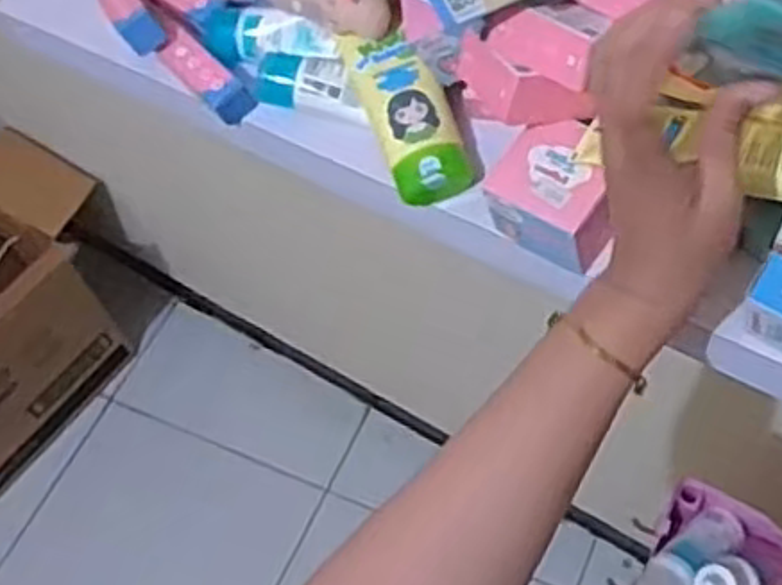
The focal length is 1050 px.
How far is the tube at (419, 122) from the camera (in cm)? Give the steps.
Opposite edges: (375, 40), (447, 202)
Physical size ≈ 10.6 cm
Size in pixels = √((447 - 375)² + (202 - 40)²) = 177 px
Distance from the camera = focal length × physical size / size in pixels = 1050 × 10.6 / 177 = 62.9 cm
